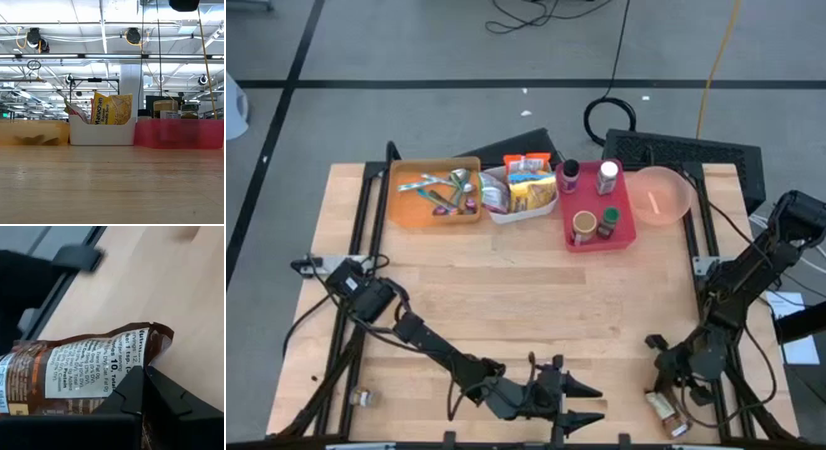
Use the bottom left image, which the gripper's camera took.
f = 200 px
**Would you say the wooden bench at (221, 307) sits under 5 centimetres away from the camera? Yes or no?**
No.

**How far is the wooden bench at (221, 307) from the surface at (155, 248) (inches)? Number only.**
3.0

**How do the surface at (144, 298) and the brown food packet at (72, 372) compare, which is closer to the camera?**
brown food packet at (72, 372)

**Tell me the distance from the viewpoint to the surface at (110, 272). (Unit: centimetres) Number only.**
17.0

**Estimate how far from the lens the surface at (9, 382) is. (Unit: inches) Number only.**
4.9

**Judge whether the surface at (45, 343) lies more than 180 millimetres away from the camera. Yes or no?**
No.

